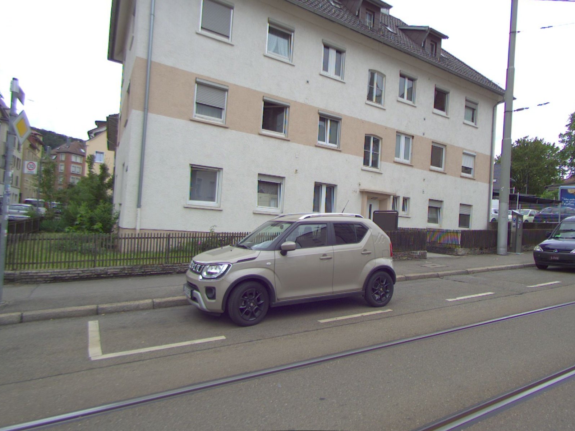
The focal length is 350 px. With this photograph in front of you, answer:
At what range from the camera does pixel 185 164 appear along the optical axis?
12.3 meters

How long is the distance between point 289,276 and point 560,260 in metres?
9.52

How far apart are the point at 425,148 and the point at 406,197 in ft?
8.98

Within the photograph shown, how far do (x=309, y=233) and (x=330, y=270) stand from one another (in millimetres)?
1093

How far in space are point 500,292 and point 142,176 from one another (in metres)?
10.5

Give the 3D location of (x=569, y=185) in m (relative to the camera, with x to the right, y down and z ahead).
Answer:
(30.92, -3.19, 37.10)

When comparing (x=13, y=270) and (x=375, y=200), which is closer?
(x=13, y=270)

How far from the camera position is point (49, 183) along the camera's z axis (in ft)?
58.4

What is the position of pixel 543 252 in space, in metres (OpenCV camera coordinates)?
(7.95, 1.10, 10.50)

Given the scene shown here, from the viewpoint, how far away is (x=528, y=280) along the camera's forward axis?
328 inches

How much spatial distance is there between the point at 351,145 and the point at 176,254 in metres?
9.34

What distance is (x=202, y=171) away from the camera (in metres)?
13.2

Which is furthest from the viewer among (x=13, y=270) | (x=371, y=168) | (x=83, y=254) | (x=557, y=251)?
(x=371, y=168)

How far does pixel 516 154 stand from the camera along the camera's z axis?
6242cm

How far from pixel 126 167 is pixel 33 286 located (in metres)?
5.40

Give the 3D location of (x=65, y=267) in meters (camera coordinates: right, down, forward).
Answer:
(-4.45, 1.00, 7.42)

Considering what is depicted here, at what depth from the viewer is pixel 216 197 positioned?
510 inches

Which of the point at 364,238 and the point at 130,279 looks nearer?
the point at 364,238

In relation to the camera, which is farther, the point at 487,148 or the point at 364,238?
the point at 487,148

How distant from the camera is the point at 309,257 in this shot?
17.9 feet

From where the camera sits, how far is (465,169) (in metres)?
21.8

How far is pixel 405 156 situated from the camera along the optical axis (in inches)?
686

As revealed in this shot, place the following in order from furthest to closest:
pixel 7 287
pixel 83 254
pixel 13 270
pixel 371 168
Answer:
1. pixel 371 168
2. pixel 83 254
3. pixel 13 270
4. pixel 7 287
